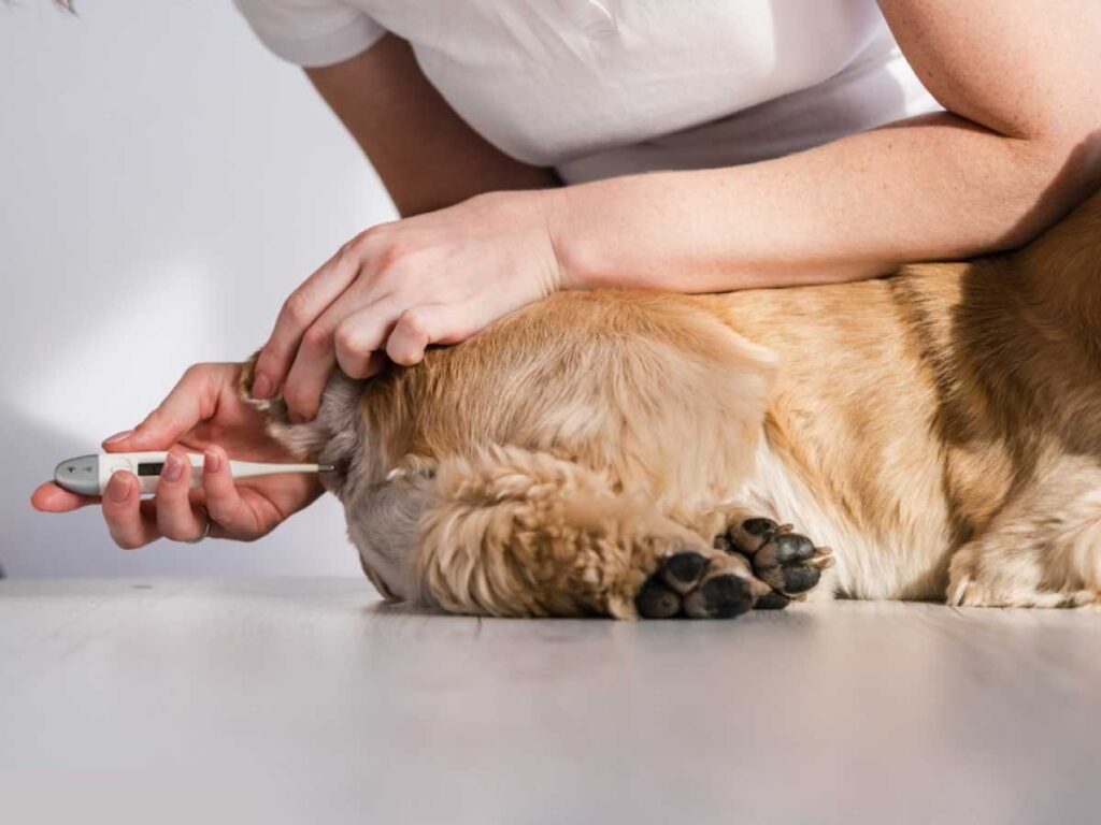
(1) Estimate how far from the lens the digital thermometer is.
Solution: 89 cm
(2) The spot at (789, 286): more than 45 cm from the lens or not? Return a boolean.
Solution: true
(3) Let me know the depth of the spot at (534, 27).
Solution: 92 cm
(4) Calculate the distance from the spot at (626, 417) to the digital thermometer at (151, 469).
Solution: 21 cm
(5) How far off is the spot at (534, 27) from the spot at (789, 286)?
Solution: 16 cm
(6) How far away from the viewer does the spot at (1018, 38) sit?
Solution: 85 cm
